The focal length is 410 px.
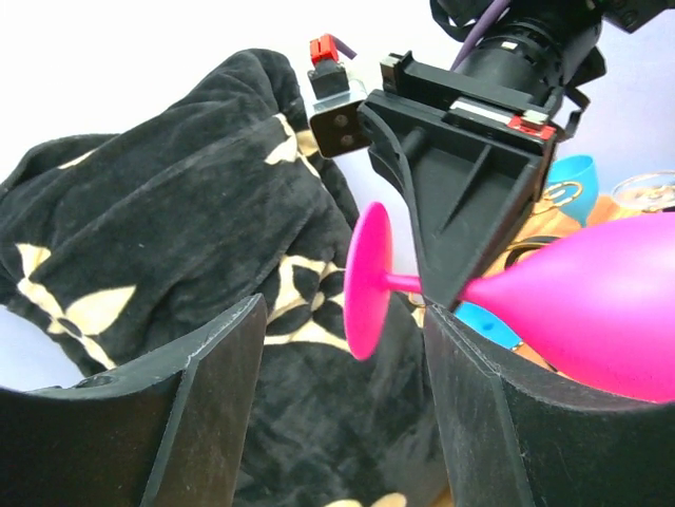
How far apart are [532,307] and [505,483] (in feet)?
0.336

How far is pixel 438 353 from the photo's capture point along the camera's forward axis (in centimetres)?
12.2

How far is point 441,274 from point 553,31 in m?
0.149

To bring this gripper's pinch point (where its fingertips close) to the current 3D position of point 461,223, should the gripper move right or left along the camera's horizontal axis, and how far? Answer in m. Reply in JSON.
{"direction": "right", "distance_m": 0.054}

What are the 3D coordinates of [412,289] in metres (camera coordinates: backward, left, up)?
(-0.190, -0.032, -0.015)

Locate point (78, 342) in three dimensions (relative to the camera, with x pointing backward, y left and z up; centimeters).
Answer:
(-44.8, 29.2, -9.4)

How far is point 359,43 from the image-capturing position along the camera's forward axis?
28.22 inches

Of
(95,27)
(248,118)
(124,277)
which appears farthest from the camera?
(95,27)

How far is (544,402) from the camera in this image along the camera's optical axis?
60 mm

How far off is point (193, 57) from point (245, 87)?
0.188 m

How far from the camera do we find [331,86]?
254 millimetres

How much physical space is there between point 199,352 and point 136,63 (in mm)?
604

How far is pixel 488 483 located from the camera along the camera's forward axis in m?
0.079

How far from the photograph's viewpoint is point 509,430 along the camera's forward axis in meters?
0.069

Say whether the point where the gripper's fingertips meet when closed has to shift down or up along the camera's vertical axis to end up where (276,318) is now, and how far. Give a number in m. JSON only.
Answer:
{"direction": "down", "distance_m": 0.039}

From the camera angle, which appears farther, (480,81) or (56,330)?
(56,330)

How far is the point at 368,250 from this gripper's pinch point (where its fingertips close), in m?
0.038

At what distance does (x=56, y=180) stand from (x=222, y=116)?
0.172 metres

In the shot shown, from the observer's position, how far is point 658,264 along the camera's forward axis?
0.139 meters

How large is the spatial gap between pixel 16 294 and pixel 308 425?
1.153ft

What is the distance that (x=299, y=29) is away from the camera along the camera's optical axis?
0.662 metres

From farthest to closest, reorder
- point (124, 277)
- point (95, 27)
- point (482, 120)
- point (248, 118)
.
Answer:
point (95, 27) → point (248, 118) → point (124, 277) → point (482, 120)

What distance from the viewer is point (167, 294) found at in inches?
15.00

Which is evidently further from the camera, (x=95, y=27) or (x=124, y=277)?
(x=95, y=27)

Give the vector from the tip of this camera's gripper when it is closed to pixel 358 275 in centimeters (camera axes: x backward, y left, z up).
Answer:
(-2.5, -0.7, 1.1)

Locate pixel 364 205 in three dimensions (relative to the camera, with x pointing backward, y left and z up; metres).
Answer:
(-0.775, -0.038, 0.097)
